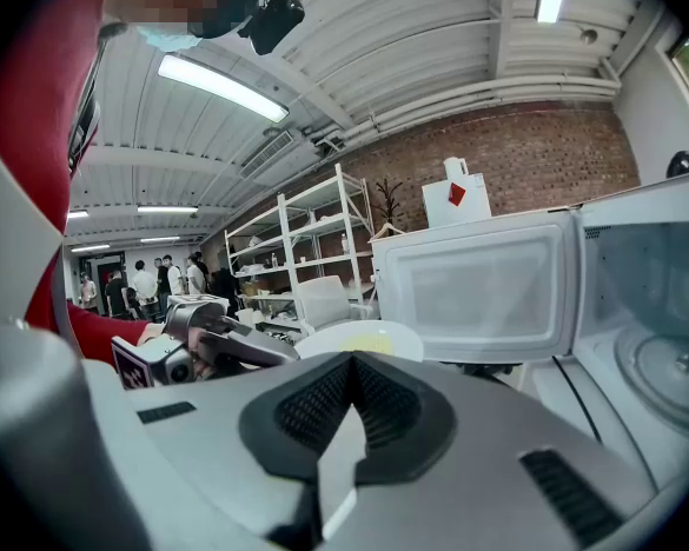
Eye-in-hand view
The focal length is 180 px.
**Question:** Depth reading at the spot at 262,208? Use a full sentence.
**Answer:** Measured from the camera, the spot at 262,208 is 3.30 metres away.

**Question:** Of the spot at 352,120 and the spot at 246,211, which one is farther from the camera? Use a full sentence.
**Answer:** Of the spot at 246,211 and the spot at 352,120, the one sitting further away is the spot at 246,211.

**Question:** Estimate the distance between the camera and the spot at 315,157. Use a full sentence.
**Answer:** From the look of it, the spot at 315,157 is 2.28 metres from the camera.

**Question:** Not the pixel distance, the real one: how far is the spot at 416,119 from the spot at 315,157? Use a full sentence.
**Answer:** The vector from the spot at 416,119 to the spot at 315,157 has a length of 1.49 metres.

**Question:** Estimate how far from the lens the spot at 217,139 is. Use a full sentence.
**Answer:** The spot at 217,139 is at a depth of 1.61 metres.

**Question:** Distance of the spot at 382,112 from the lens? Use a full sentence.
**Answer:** The distance between the lens and the spot at 382,112 is 1.67 metres.

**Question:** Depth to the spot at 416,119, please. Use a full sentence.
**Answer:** Relative to the camera, the spot at 416,119 sits at a depth of 1.51 metres.

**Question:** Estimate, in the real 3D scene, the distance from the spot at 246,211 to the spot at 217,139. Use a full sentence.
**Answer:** Measured point to point, the spot at 246,211 and the spot at 217,139 are 2.11 metres apart.

